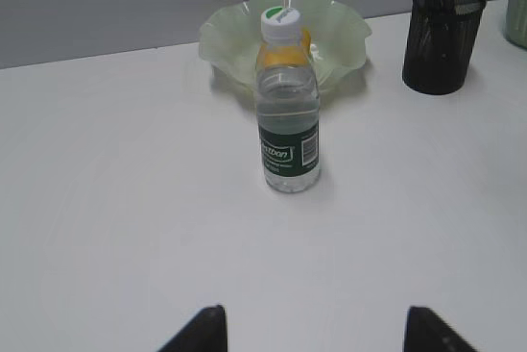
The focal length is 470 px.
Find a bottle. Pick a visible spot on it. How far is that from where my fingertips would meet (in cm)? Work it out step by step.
Where the fingertips would meet: pixel (312, 339), depth ≈ 12.0 cm
Bottle: pixel (287, 87), depth ≈ 39.5 cm
Ahead = object depth − fingertip depth = 39.5 − 12.0 = 27.5 cm
Right of the fingertips ≈ -1.6 cm
Down from the fingertips ≈ -13.8 cm
Distance = √(ahead² + right² + down²) = √(27.5² + (-1.6)² + (-13.8)²) = 30.8 cm
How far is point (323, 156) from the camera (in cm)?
51.4
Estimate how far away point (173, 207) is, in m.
0.468
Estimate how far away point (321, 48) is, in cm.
64.5
